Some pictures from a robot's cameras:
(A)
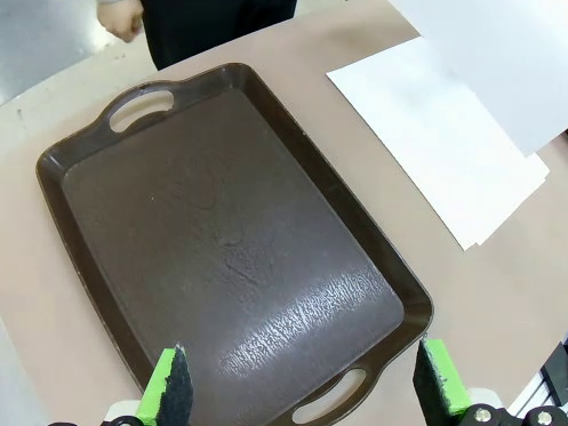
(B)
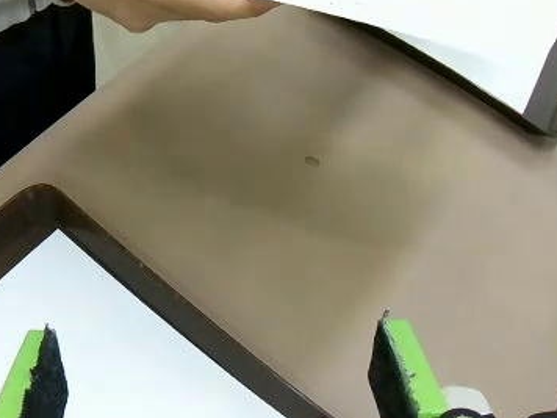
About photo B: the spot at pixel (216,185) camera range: 22.3 inches
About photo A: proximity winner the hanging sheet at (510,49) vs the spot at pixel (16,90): The hanging sheet at (510,49)
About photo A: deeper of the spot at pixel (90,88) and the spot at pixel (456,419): The spot at pixel (90,88)
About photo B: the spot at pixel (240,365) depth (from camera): 18.2 inches
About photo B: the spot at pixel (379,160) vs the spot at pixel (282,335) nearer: The spot at pixel (282,335)
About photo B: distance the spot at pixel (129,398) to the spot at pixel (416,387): 14.9 inches
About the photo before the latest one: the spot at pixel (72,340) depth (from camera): 14.6 inches
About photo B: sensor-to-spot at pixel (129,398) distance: 17.4 inches
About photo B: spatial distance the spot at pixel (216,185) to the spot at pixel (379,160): 7.2 inches
